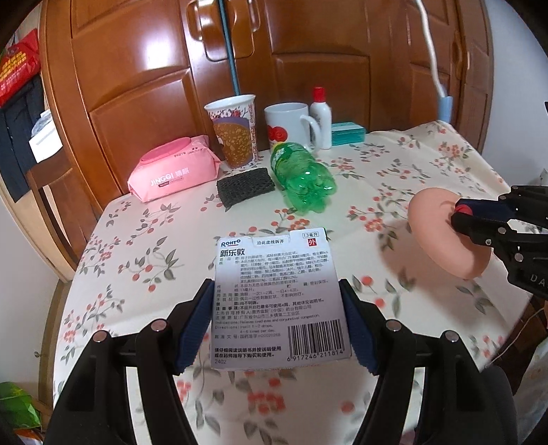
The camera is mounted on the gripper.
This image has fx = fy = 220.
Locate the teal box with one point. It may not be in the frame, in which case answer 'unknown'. x=348, y=133
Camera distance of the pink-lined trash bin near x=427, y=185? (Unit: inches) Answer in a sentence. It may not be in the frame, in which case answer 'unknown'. unknown
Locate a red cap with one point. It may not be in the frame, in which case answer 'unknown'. x=319, y=95
